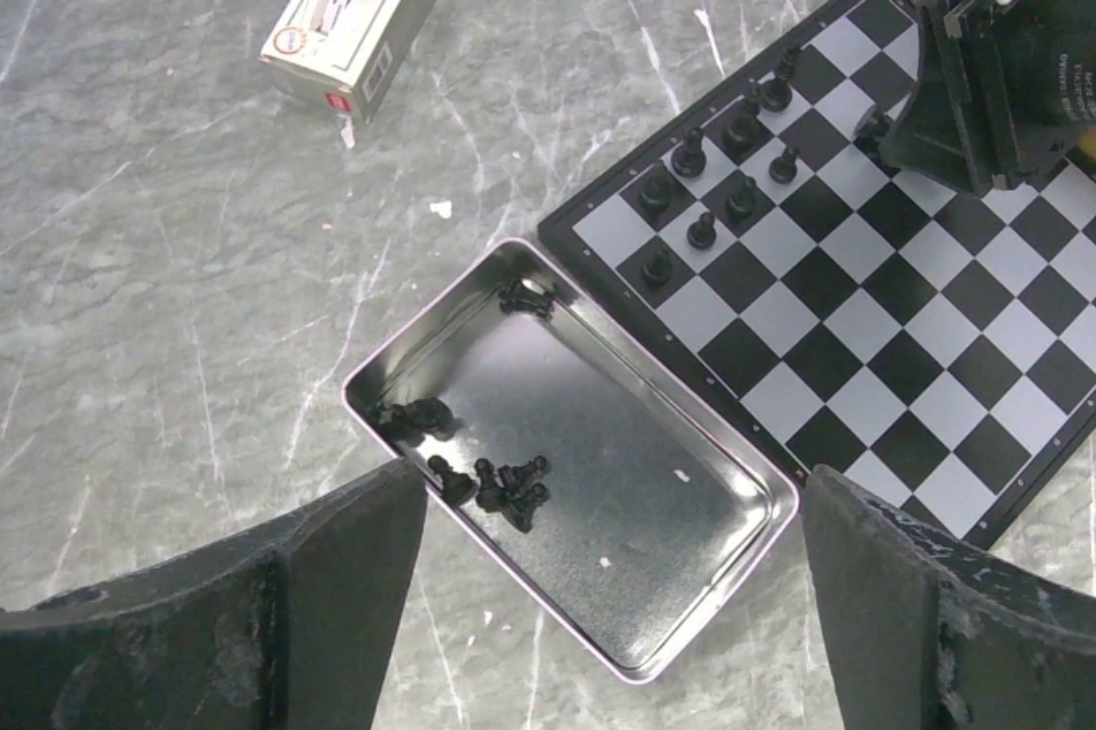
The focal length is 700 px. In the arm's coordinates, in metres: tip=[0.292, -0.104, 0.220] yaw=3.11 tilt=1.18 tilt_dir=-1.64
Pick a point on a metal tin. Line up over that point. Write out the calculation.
Metal tin: pixel (663, 517)
Where the gripper would land: (591, 545)
Offset right in the picture: about 0.036 m
Offset up in the picture: about 0.014 m
Picture right, in the arm's axes = (cos(yaw), sin(yaw)) = (cos(3.11), sin(3.11)) = (-1.000, 0.032)
Picture up, in the arm's axes = (-sin(yaw), cos(yaw)) = (-0.032, -1.000)
Move = offset right * picture right + offset up * picture up = 0.036 * (-1.000, 0.032) + 0.014 * (-0.032, -1.000) = (-0.036, -0.013) m
New position = tip + move = (0.292, -0.104) + (-0.036, -0.013) = (0.256, -0.117) m
Length of the move = sqrt((-0.036)^2 + (-0.013)^2) = 0.038 m
Lined up to begin with (within 0.02 m)? 0.038 >= 0.02, so no
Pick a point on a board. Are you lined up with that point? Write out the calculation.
Board: pixel (915, 327)
Where the gripper would land: (591, 545)
Offset right in the picture: about 0.171 m
Offset up in the picture: about 0.117 m
Picture right, in the arm's axes = (cos(yaw), sin(yaw)) = (cos(3.11), sin(3.11)) = (-1.000, 0.032)
Picture up, in the arm's axes = (-sin(yaw), cos(yaw)) = (-0.032, -1.000)
Move = offset right * picture right + offset up * picture up = 0.171 * (-1.000, 0.032) + 0.117 * (-0.032, -1.000) = (-0.175, -0.112) m
New position = tip + move = (0.292, -0.104) + (-0.175, -0.112) = (0.117, -0.216) m
Length of the move = sqrt((-0.175)^2 + (-0.112)^2) = 0.208 m
Lined up (within 0.02 m)? 0.208 >= 0.02, so no
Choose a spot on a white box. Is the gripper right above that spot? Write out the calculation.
White box: pixel (340, 41)
Where the gripper would land: (591, 545)
Offset right in the picture: about -0.145 m
Offset up in the picture: about 0.261 m
Picture right, in the arm's axes = (cos(yaw), sin(yaw)) = (cos(3.11), sin(3.11)) = (-1.000, 0.032)
Picture up, in the arm's axes = (-sin(yaw), cos(yaw)) = (-0.032, -1.000)
Move = offset right * picture right + offset up * picture up = -0.145 * (-1.000, 0.032) + 0.261 * (-0.032, -1.000) = (0.137, -0.266) m
New position = tip + move = (0.292, -0.104) + (0.137, -0.266) = (0.429, -0.370) m
Length of the move = sqrt(0.137^2 + (-0.266)^2) = 0.299 m
Lined up (within 0.02 m)? 0.299 >= 0.02, so no
